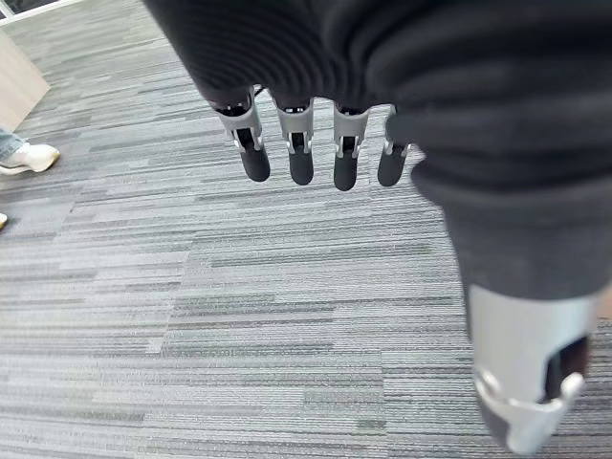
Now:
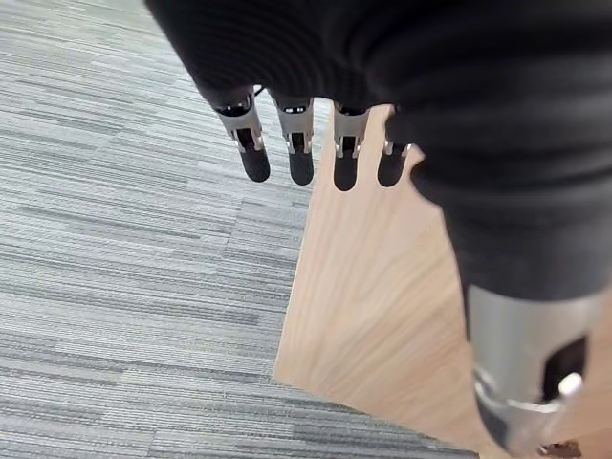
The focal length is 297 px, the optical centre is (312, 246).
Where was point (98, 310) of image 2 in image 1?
[292, 266]
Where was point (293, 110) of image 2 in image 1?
on the gripper
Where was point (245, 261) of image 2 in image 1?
[396, 196]
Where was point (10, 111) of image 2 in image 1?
[146, 121]
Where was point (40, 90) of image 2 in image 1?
[157, 95]
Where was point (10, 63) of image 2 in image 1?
[122, 80]
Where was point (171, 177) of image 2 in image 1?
hidden
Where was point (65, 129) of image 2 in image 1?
[193, 122]
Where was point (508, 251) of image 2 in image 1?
on the gripper
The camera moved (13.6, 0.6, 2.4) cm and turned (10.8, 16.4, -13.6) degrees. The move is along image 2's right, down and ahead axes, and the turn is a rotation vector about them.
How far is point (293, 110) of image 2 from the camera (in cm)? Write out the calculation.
Match in image 1: it moves with the camera, so can't triangulate
Estimated depth ≈ 13.6 cm
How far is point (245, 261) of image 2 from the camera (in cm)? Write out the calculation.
Match in image 1: (396, 196)
Lens distortion: small
Without the rotation = (396, 196) rotated by (-10.8, -16.4, 13.6) degrees = (311, 263)
Disparity in x = 311 - 245 = 66 px
Pixels from centre = 311 - 312 = -1 px
Depth = (focal length × move right - pixels from centre × move ahead) / disparity = (297 × 13.6 - (-1) × 2.4) / 66 = (4039.2 - (-2.4)) / 66 = 4041.6 / 66 = 61.2 cm
